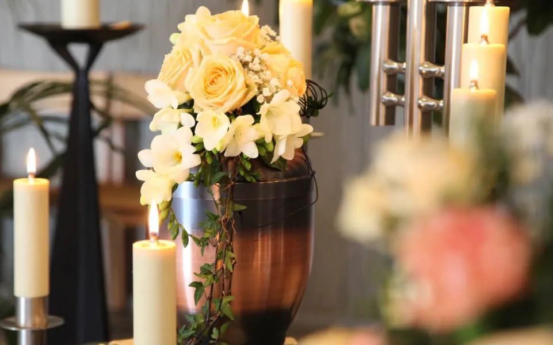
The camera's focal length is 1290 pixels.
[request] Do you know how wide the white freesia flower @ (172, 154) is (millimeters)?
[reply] 64
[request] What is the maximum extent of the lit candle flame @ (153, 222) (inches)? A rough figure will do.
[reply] 2
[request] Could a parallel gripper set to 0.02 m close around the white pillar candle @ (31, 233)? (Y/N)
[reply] N
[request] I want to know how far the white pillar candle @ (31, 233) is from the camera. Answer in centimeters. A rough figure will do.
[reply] 169
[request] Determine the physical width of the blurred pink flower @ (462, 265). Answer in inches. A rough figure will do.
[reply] 4
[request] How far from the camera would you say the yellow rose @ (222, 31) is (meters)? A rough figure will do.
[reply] 1.56
